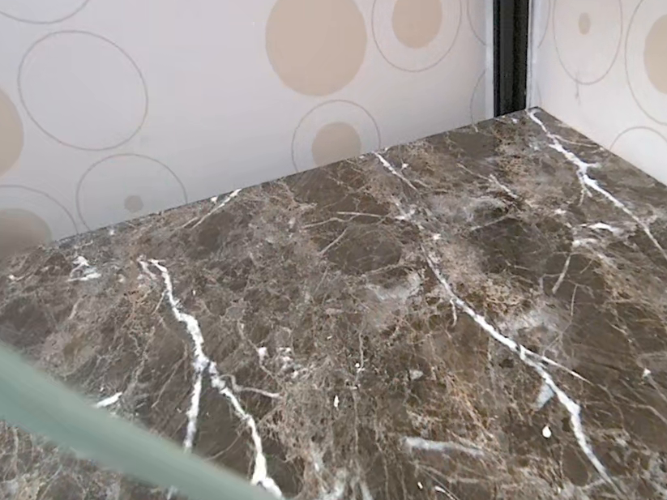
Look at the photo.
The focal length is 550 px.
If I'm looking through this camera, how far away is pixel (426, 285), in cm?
39.0 cm
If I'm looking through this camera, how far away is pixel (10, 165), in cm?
56.5 cm
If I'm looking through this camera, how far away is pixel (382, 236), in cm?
45.0 cm
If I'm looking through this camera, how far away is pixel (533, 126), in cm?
55.7 cm
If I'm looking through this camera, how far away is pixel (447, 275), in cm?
39.4 cm
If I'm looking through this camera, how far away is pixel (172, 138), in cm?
58.7 cm
